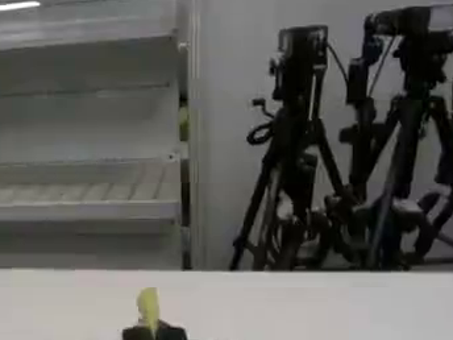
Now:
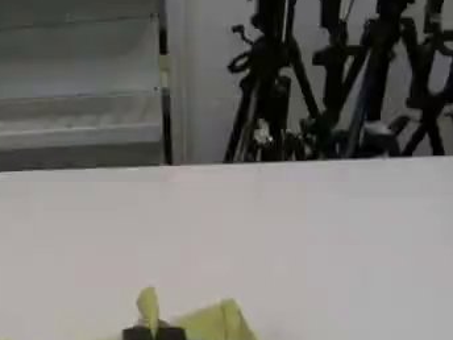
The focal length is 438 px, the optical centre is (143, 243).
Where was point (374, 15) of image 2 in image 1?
[402, 92]
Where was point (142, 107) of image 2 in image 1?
[157, 177]
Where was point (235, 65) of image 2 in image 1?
[254, 136]
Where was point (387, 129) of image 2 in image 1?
[417, 206]
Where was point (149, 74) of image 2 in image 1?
[165, 142]
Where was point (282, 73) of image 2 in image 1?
[308, 151]
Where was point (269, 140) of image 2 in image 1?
[293, 219]
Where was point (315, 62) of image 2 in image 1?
[341, 140]
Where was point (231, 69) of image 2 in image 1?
[250, 140]
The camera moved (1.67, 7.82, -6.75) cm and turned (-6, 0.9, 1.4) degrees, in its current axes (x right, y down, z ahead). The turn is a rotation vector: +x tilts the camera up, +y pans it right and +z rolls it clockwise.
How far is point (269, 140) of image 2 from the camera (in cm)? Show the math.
In image 1: (293, 219)
Lens distortion: small
Corrected for the turn = (293, 219) rotated by (6, -0.9, -1.4) degrees = (286, 169)
Disparity in y = 169 - 140 = 29 px
Pixels from centre = 169 - 243 = -74 px
Depth = (focal length * move down - pixels from centre * move ahead) / disparity = (438 * 7.82 - (-74) * (-6.75)) / 29 = (3425.16 - 499.5) / 29 = 2925.66 / 29 = 100.9 cm
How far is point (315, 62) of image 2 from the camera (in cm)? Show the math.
In image 1: (341, 140)
Lens distortion: small
Corrected for the turn = (341, 140) rotated by (6, -0.9, -1.4) degrees = (336, 86)
Disparity in y = 86 - 62 = 24 px
Pixels from centre = 86 - 243 = -157 px
Depth = (focal length * move down - pixels from centre * move ahead) / disparity = (438 * 7.82 - (-157) * (-6.75)) / 24 = (3425.16 - 1059.75) / 24 = 2365.41 / 24 = 98.6 cm
